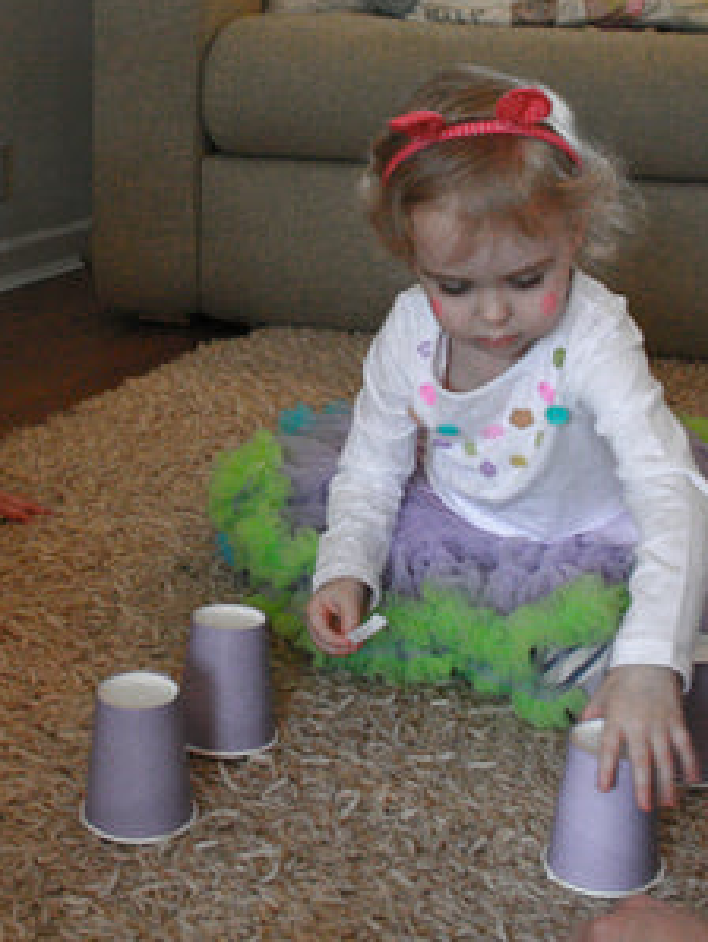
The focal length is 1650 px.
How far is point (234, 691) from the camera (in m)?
1.297
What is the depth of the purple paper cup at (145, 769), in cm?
117.1
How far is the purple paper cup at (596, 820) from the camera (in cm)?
113.0
